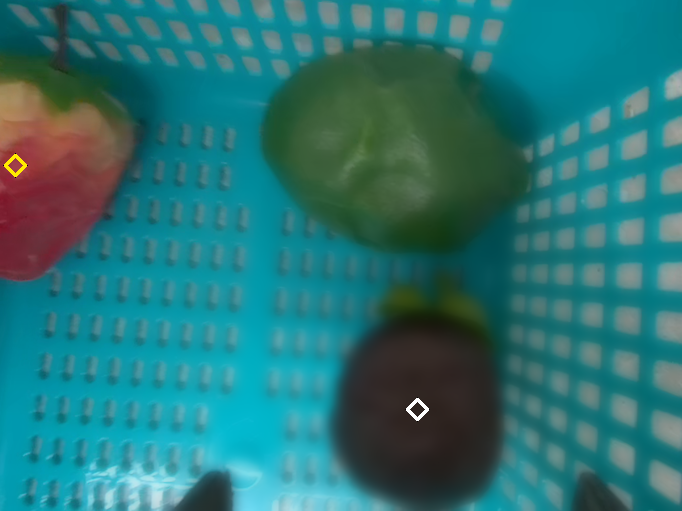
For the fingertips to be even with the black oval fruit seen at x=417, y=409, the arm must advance 3.3 centimetres.
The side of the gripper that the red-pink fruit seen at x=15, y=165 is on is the left.
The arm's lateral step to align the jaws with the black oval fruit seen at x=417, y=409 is 0.5 centimetres to the right.
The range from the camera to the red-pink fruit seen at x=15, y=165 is 13.4 centimetres.
